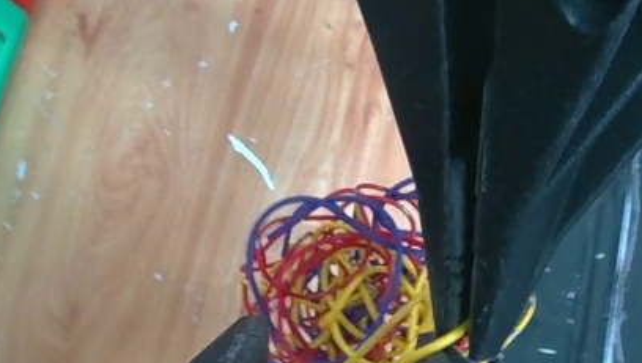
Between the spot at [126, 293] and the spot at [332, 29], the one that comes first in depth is the spot at [126, 293].
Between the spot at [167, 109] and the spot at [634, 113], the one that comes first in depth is the spot at [634, 113].
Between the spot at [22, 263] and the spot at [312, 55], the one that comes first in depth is the spot at [22, 263].
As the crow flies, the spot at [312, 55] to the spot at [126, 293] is 6.1 in.
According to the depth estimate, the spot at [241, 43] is 14.1 in from the camera.
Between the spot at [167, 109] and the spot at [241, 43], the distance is 2.1 in.
